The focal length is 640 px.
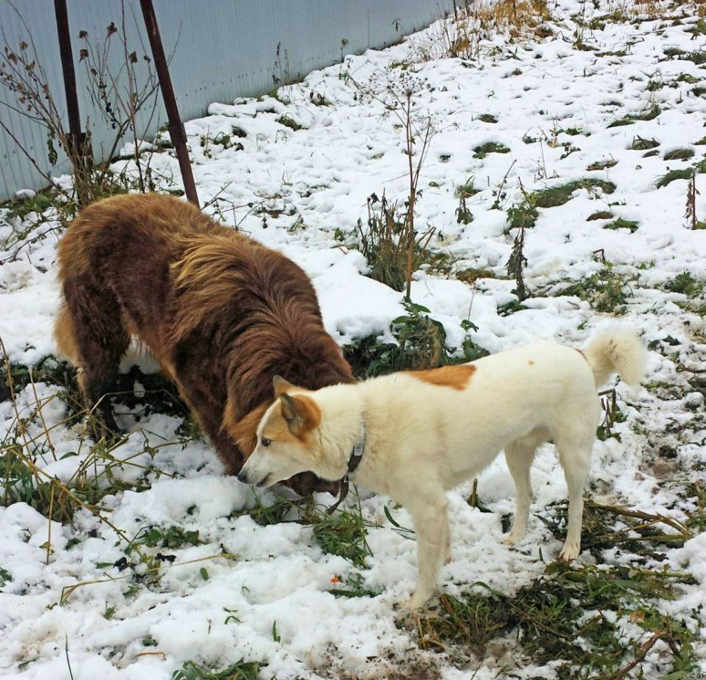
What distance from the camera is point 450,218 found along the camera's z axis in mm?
6407

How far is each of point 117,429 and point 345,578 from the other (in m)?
2.02

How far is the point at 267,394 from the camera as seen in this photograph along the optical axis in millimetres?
3023

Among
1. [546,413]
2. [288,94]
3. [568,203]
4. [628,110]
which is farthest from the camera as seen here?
[288,94]

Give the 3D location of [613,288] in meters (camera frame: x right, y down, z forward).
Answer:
(2.02, -0.40, 4.93)

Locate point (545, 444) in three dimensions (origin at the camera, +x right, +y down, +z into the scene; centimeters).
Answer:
(118, 64, 389)

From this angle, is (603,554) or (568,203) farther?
(568,203)

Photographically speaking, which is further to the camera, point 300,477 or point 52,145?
point 52,145

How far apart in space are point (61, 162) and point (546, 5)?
1167 cm

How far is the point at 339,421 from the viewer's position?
2609 mm

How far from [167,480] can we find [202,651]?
1.23m

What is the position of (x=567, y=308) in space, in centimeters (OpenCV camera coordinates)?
(166, -24, 489)

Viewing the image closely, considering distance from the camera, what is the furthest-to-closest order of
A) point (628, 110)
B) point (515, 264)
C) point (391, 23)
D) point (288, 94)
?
point (391, 23), point (288, 94), point (628, 110), point (515, 264)

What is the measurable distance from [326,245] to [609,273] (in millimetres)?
2556

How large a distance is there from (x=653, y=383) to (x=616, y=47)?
9088mm

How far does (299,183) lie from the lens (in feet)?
24.3

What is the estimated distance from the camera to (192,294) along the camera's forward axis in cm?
344

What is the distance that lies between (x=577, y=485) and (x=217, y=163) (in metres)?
6.16

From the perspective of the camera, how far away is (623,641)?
253 centimetres

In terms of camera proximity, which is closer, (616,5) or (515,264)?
(515,264)

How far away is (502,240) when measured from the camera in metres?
5.99

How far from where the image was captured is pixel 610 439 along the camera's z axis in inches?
145

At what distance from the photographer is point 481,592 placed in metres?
2.82
